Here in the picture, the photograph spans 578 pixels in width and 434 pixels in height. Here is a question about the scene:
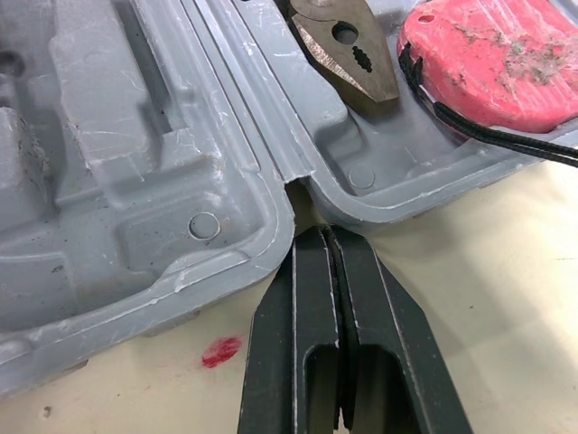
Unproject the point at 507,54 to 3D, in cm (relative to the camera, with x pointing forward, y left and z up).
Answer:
(11.3, -7.0, 5.2)

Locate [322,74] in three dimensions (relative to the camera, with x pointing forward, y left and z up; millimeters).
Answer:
(109, -10, 44)

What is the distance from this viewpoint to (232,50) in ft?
0.34

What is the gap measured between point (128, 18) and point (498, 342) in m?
0.14

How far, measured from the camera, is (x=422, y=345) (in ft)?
0.19

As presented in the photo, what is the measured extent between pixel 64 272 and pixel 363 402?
7.4 centimetres

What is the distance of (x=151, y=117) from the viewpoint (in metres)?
0.10

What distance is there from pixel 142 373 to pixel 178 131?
6.1 cm

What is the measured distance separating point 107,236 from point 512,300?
0.11m

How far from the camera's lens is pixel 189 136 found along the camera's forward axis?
97 millimetres

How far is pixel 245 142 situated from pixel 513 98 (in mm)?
82

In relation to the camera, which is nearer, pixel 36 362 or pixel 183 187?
pixel 36 362

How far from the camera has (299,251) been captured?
8.3cm

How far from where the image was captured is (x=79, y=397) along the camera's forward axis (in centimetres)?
8.0

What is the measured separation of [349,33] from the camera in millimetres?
115

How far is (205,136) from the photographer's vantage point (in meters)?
0.10

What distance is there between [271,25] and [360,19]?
0.098 ft

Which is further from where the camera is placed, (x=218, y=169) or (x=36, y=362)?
(x=218, y=169)

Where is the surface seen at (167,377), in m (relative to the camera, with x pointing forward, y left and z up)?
(0.083, 0.029, -0.038)

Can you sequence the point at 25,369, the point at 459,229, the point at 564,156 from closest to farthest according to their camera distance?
the point at 25,369 → the point at 564,156 → the point at 459,229

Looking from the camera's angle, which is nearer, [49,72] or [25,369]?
[25,369]

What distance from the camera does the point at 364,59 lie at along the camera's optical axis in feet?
0.36

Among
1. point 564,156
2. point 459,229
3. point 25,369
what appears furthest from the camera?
point 459,229
